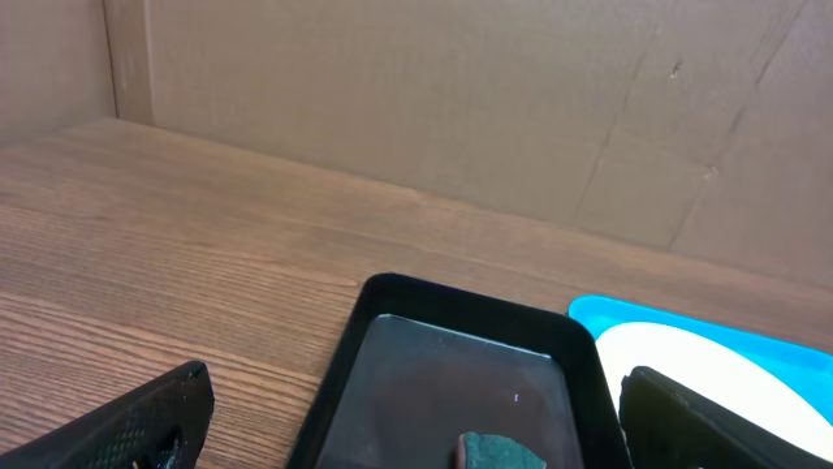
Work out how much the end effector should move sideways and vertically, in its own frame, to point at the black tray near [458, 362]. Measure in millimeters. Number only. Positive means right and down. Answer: 33, 168
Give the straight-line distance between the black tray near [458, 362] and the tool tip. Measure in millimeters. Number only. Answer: 255
